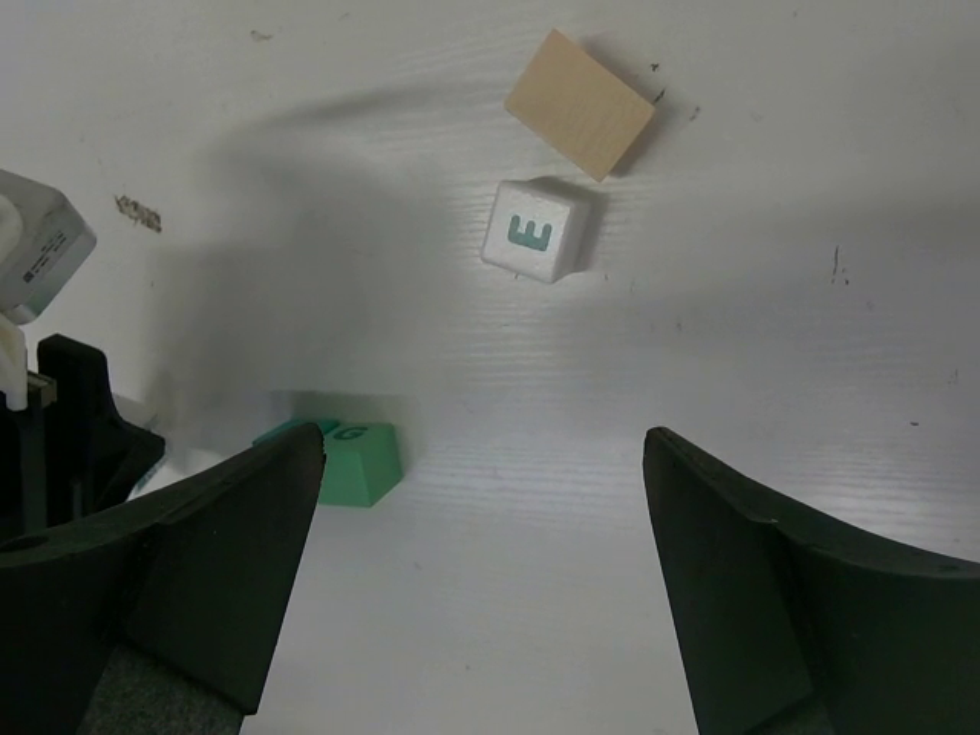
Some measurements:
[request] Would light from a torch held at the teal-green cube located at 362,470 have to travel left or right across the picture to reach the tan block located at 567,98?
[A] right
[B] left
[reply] [A] right
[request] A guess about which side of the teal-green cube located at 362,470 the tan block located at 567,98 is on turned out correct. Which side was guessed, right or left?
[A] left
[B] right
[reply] [B] right
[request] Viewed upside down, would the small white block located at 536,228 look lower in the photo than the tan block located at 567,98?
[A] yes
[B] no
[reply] [B] no
